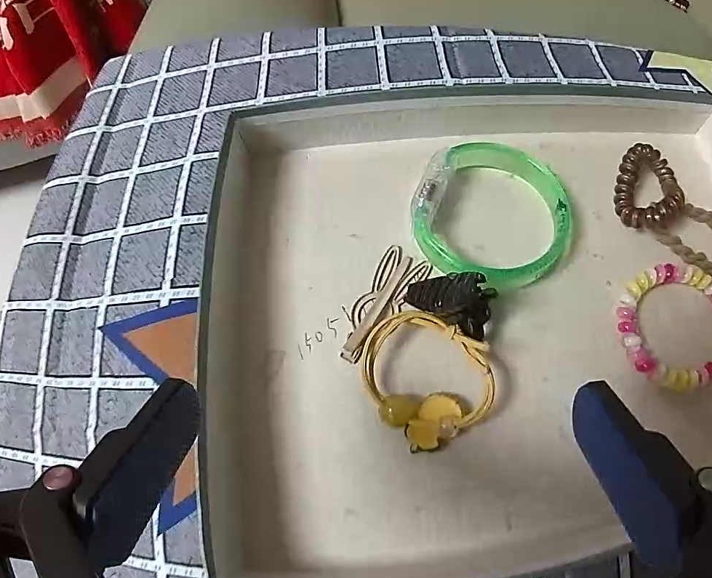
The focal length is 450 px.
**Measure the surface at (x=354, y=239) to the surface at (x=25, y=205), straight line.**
It comes to 116.2 centimeters.

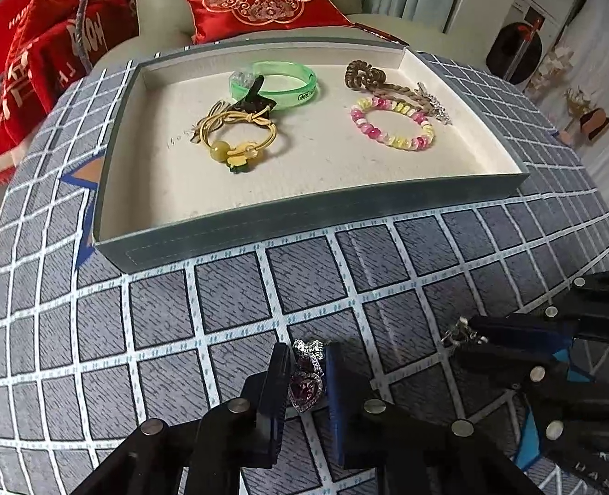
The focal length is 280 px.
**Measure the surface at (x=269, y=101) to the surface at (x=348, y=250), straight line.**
It comes to 12.3 centimeters.

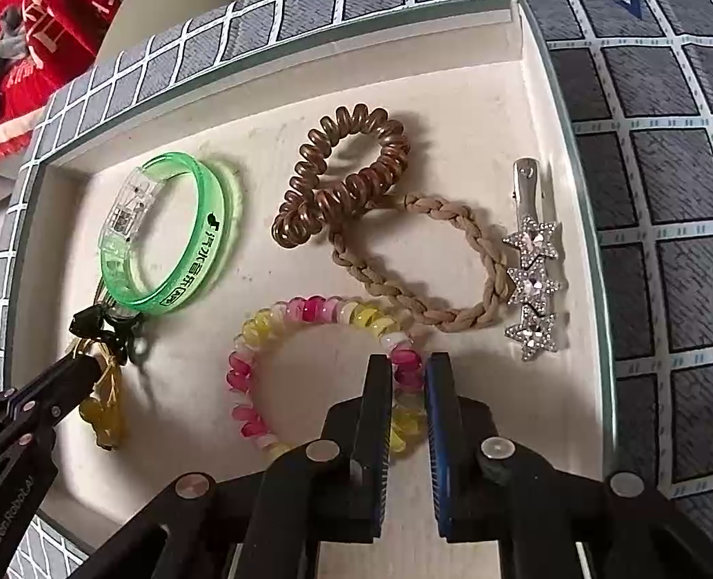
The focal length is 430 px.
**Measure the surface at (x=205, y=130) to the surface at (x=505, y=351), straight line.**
It comes to 17.2 centimeters.

